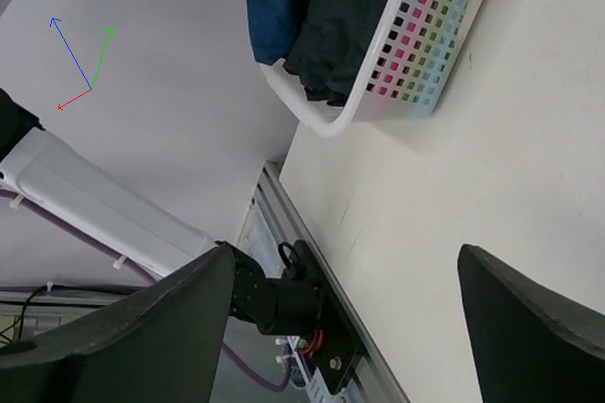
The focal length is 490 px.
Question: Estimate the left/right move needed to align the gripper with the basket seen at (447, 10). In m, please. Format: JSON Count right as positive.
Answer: {"right_m": 0.077}

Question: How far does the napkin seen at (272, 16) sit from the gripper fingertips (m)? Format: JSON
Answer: {"result_m": 0.408}

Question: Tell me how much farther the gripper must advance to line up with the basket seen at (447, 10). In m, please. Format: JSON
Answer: {"result_m": 0.271}

